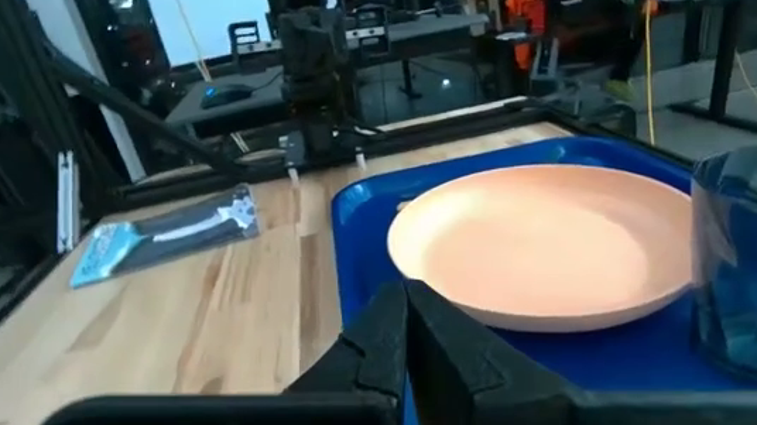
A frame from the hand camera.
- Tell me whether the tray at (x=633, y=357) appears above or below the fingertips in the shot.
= below
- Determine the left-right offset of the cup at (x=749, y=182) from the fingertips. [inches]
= right: 7.8
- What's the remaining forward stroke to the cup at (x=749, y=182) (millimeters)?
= 142
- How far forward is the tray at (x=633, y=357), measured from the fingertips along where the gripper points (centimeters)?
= 14.0
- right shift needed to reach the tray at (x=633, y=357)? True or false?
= true
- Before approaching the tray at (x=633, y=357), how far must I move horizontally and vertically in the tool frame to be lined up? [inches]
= right: 6.2; down: 4.9
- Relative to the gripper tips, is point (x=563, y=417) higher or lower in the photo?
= lower
